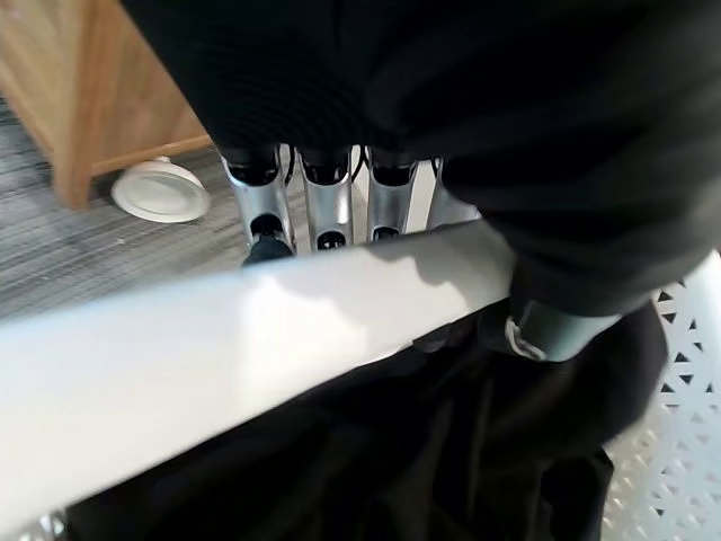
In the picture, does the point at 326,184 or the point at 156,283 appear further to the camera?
the point at 156,283

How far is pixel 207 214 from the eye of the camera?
2.590 feet

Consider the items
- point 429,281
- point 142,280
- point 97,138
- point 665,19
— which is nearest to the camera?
point 665,19

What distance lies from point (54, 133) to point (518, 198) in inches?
27.62

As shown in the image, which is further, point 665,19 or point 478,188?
point 478,188

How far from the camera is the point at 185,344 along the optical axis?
2.67 inches

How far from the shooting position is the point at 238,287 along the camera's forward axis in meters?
0.074

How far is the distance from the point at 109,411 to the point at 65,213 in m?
0.758

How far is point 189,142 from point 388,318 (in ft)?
2.352

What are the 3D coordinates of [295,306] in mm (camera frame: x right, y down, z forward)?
(-16, 4, 78)

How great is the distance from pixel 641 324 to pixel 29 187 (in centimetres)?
83.8

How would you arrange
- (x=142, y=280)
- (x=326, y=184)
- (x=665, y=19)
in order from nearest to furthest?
(x=665, y=19) < (x=326, y=184) < (x=142, y=280)

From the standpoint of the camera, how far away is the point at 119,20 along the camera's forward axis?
36.2 centimetres

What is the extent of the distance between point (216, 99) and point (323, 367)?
0.061 meters

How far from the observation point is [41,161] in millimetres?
614

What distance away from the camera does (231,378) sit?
71 millimetres

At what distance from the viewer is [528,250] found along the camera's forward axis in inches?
3.02

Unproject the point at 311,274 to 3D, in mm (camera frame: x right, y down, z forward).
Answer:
(-13, -3, 81)

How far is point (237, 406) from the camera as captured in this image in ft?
0.238

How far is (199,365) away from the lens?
0.068 m

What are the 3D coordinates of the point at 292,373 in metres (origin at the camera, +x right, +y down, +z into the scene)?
(-0.016, 0.019, 0.077)

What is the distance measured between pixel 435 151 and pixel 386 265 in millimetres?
34

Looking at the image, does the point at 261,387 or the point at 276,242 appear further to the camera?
the point at 276,242
